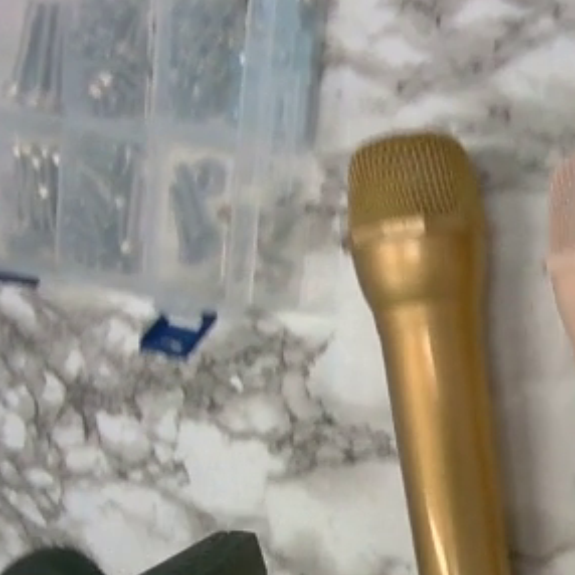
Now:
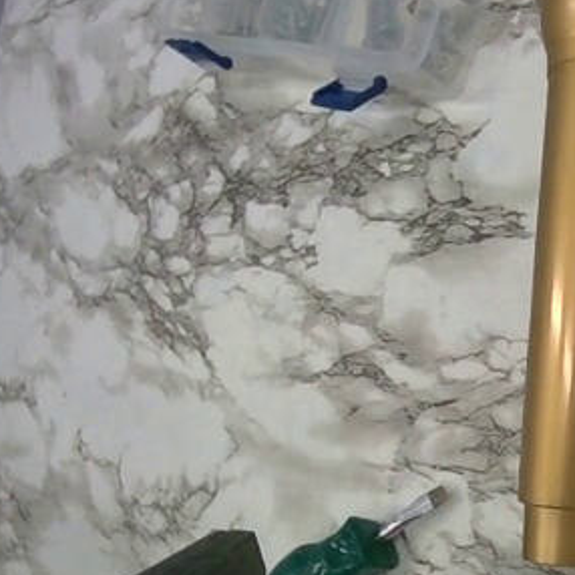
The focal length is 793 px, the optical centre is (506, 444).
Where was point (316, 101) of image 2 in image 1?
[145, 347]
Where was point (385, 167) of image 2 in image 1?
[236, 381]
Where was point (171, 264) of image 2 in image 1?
[31, 476]
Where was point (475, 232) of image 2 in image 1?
[347, 453]
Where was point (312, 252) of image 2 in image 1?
[181, 468]
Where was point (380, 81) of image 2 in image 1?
[209, 317]
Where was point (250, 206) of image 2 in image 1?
[100, 416]
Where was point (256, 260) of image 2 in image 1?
[123, 475]
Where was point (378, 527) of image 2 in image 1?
out of view
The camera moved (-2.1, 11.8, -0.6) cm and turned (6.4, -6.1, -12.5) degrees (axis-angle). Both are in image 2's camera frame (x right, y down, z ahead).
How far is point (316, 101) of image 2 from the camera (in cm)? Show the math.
In image 1: (145, 347)
Lens distortion: small
With the camera's turn undone = (145, 347) rotated by (-6.4, 6.1, 12.5) degrees = (264, 375)
Parallax in y = 375 - 101 = 274 px
Pixels from centre = 375 - 444 = -69 px
Depth = (focal length · move down - pixels from centre · move ahead) / parallax = (793 · 11.8 - (-69) · (-0.6)) / 274 = (9357.4 - 41.4) / 274 = 9316 / 274 = 34.0 cm
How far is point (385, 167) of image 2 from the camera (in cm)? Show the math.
In image 1: (236, 381)
Lens distortion: small
With the camera's turn undone = (236, 381) rotated by (-6.4, 6.1, 12.5) degrees = (338, 424)
Parallax in y = 424 - 167 = 257 px
Pixels from centre = 424 - 444 = -20 px
Depth = (focal length · move down - pixels from centre · move ahead) / parallax = (793 · 11.8 - (-20) · (-0.6)) / 257 = (9357.4 - 12) / 257 = 9345.4 / 257 = 36.4 cm
